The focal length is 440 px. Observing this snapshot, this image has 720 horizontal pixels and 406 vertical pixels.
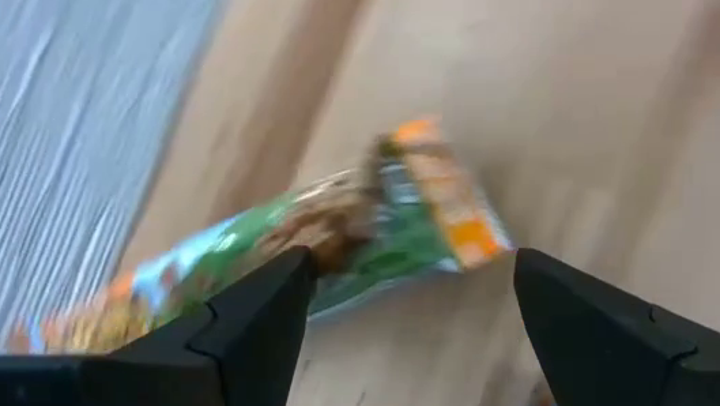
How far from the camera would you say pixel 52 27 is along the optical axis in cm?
13.5

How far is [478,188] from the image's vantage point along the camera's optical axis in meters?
0.131

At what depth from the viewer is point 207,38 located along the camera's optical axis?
0.439ft

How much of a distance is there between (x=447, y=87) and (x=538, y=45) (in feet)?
0.101

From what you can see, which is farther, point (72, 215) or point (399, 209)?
point (72, 215)

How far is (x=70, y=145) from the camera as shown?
136 millimetres

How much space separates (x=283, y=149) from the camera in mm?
133

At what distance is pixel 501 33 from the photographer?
0.428 feet

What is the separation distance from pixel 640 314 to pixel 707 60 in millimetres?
106

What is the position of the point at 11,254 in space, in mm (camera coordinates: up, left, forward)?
(-15, 105, 136)

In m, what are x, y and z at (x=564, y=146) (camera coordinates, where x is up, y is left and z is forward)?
(0.017, -0.062, 0.130)

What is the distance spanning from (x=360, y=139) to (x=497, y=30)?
2.10 inches

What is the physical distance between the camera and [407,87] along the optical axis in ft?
0.432

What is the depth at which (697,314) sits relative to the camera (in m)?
0.130

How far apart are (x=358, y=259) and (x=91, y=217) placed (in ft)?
0.274

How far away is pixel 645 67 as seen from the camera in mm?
129

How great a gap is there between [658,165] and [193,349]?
0.137 m

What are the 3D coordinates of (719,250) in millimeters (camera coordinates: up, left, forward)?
(-14, -111, 129)
